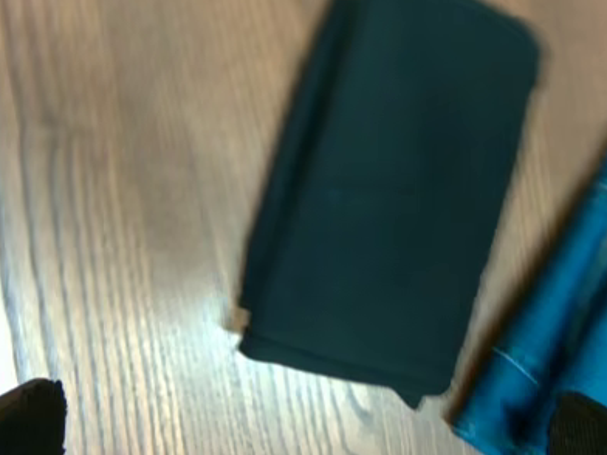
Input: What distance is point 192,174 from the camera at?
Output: Approx. 0.296 m
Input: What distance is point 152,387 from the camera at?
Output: Approx. 0.295 m
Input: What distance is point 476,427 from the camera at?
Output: Approx. 0.327 m
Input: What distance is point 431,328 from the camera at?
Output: Approx. 0.291 m
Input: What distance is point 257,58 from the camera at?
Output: Approx. 0.305 m
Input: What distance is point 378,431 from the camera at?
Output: Approx. 0.333 m
